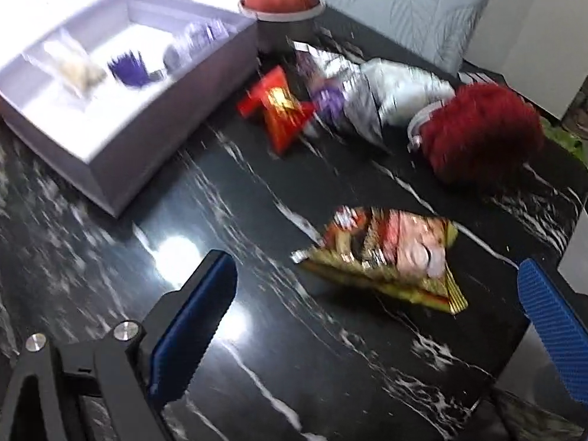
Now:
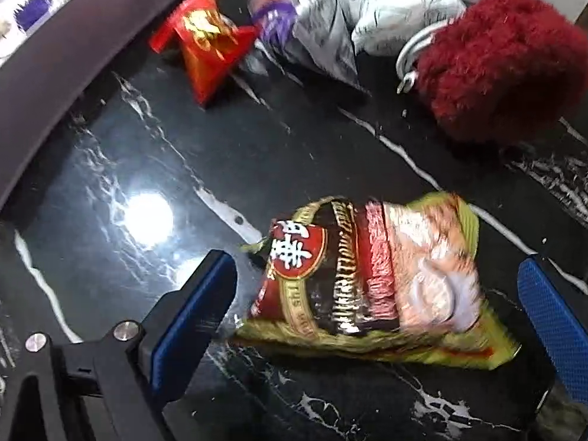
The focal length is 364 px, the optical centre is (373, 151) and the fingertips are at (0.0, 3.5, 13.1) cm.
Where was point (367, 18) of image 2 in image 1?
[389, 101]
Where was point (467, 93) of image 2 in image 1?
[450, 151]
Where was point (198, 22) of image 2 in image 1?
[278, 99]
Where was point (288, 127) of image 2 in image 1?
[337, 171]
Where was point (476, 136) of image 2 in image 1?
[459, 179]
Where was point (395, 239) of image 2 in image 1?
[403, 227]
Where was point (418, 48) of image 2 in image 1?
[421, 121]
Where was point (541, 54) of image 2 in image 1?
[497, 126]
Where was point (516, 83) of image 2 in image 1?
[482, 145]
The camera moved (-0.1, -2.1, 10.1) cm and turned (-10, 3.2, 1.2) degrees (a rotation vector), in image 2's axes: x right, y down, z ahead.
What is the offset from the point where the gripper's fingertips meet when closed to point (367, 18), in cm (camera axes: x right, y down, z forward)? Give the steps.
In image 1: (389, 101)
Lens distortion: too large to triangulate
Depth by eye ~ 17.3 cm
Right of the camera ~ -0.3 cm
Down from the camera ~ -6.6 cm
From the fingertips = (right, down, depth) - fingertips = (-0.3, -6.6, 17.3) - (0.0, 3.5, 13.1) = (-0.3, -10.1, 4.2) cm
Between the fingers? no
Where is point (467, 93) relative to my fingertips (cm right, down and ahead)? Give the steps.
In image 1: (450, 151)
Lens distortion: small
Corrected for the turn = (450, 151) rotated by (10, -3.2, -1.2) degrees = (429, 86)
Parallax in x = 429 - 467 = -38 px
Pixels from centre = 429 - 373 = 56 px
Depth = (focal length * move right - pixels from centre * move ahead) / parallax = (364 * (-0.1) - 56 * 10.1) / (-38) = (-36.4 - 565.6) / (-38) = -602 / (-38) = 15.8 cm
Right of the camera = (x - centre x) * depth / focal length = (467 - 373) * 15.8 / 364 = 4.1 cm
Down from the camera = (y - centre y) * depth / focal length = (93 - 151) * 15.8 / 364 = -2.5 cm
From the fingertips = (right, down, depth) - fingertips = (4.1, -2.5, 15.8) - (0.0, 3.5, 13.1) = (4.1, -6.0, 2.7) cm
Between the fingers? no
